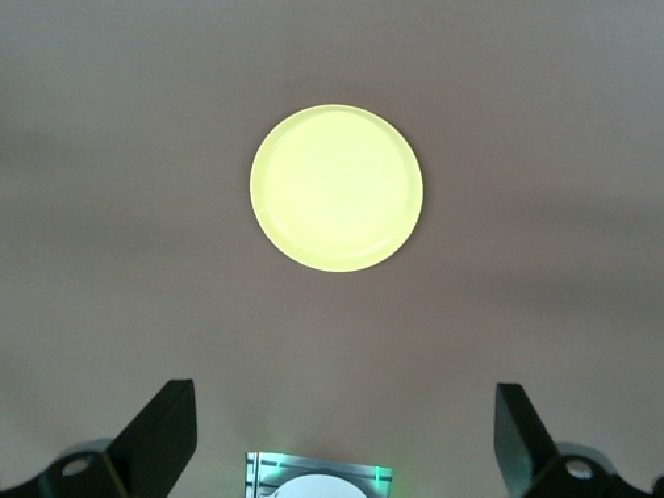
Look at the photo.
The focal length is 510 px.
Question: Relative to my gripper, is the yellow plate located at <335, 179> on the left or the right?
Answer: left

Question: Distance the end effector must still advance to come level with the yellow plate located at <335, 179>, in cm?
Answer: 40

